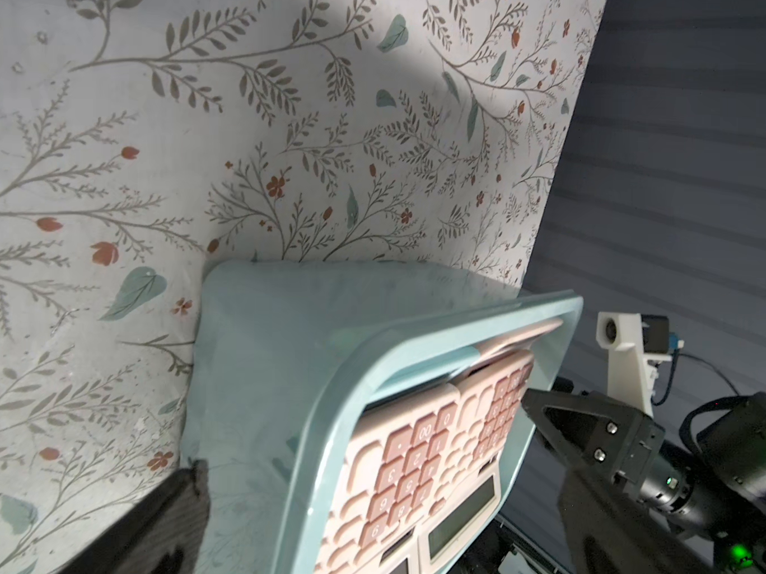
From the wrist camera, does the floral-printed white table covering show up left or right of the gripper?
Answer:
Left.
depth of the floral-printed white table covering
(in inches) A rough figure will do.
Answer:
7 inches.
